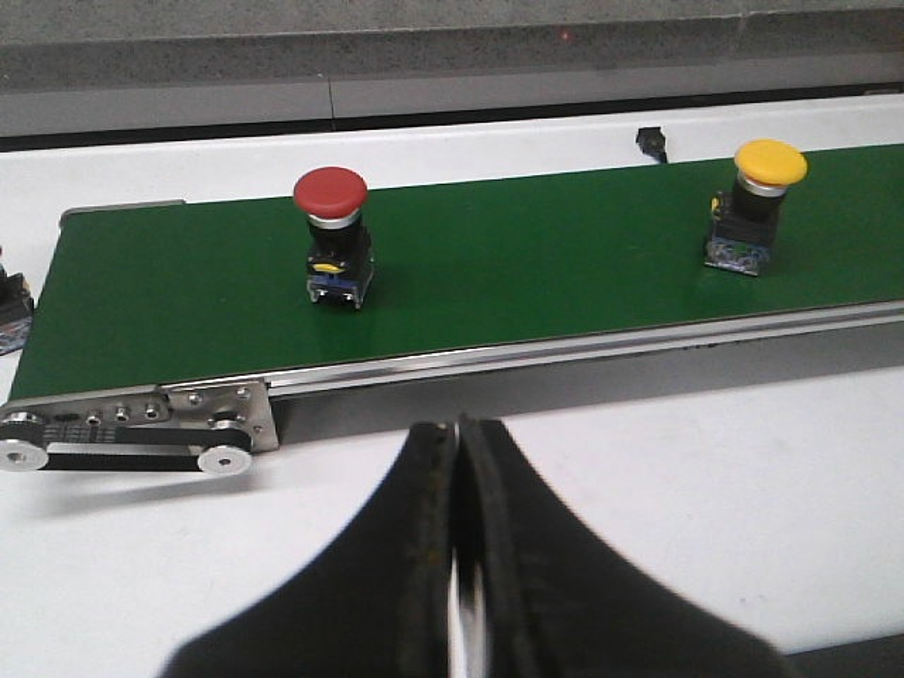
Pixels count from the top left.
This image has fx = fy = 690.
Operator: To push the red button at (328, 191) away from the yellow button at (767, 161), should I put my hand on the right or left side of the red button at (328, 191), as seen from the camera?
Robot: Right.
Operator: Approaching the red button at (328, 191) to sweep it over to the yellow button at (767, 161): come at it from the right or left, in camera terms?
Robot: Left.
